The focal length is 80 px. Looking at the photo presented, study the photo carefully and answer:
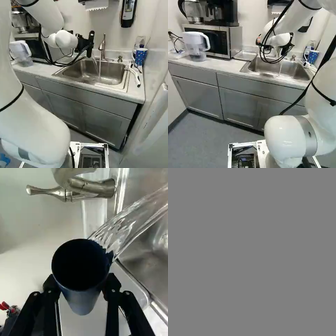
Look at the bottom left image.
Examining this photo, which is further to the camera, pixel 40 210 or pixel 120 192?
pixel 40 210

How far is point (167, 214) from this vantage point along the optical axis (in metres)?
0.328

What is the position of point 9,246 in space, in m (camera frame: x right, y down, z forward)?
(-0.352, -0.024, 0.381)

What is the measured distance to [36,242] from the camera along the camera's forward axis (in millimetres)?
411

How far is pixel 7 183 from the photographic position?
0.910ft

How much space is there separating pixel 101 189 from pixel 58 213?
20.4 centimetres

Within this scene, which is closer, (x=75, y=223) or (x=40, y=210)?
(x=40, y=210)

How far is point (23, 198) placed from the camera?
0.313 m

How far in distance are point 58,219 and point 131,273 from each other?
0.385m

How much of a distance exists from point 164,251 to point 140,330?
1.354 ft

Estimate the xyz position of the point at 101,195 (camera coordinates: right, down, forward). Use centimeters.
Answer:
(5.8, -18.7, 28.5)

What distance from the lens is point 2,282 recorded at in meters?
0.462

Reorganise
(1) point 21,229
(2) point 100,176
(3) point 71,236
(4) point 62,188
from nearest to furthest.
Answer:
(4) point 62,188
(2) point 100,176
(1) point 21,229
(3) point 71,236

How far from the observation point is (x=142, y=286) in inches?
10.34

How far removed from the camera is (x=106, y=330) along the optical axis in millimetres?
78

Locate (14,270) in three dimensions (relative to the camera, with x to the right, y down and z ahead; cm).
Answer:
(-39.3, 10.6, 45.1)

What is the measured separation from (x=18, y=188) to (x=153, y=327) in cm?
67.3

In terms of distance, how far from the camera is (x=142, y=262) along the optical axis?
356mm

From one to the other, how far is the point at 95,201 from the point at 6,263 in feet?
1.757

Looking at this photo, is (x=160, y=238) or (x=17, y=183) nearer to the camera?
(x=17, y=183)

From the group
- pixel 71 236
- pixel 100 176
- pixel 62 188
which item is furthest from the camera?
pixel 71 236

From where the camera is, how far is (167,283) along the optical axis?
27.0cm
